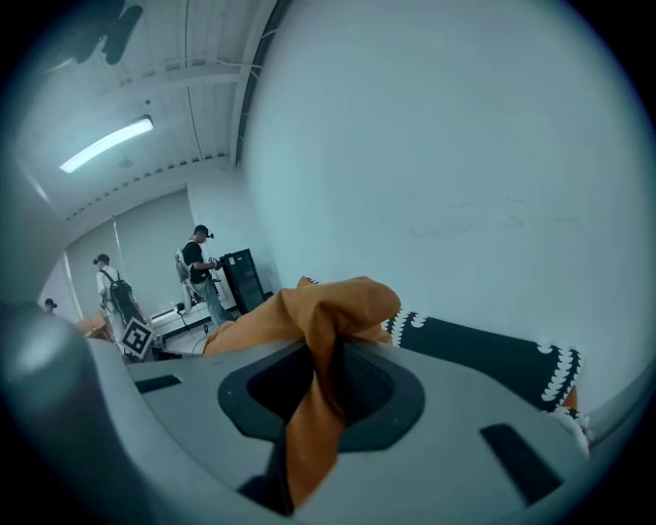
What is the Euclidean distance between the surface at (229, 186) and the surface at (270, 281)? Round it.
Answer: 2.0 m
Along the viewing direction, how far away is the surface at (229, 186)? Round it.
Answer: 2.5 m
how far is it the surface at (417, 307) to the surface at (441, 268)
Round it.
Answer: 0.2 m
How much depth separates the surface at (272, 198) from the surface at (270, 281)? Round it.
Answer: 1.5 m
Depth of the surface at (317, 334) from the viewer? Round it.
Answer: 0.1 m
